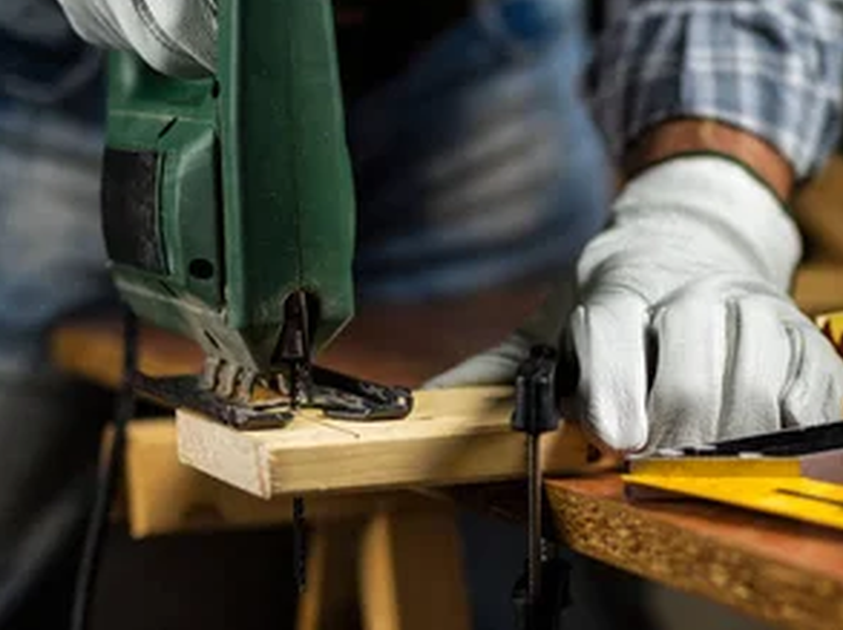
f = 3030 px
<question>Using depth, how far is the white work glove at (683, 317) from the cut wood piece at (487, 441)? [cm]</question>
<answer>It's about 9.1 cm.</answer>
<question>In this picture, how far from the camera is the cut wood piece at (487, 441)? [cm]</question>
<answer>Maybe 112.1 cm.</answer>
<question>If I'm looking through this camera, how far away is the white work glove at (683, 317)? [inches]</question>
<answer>Its depth is about 45.4 in.</answer>
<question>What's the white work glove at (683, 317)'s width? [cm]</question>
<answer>I'd put it at 10.6 cm.</answer>
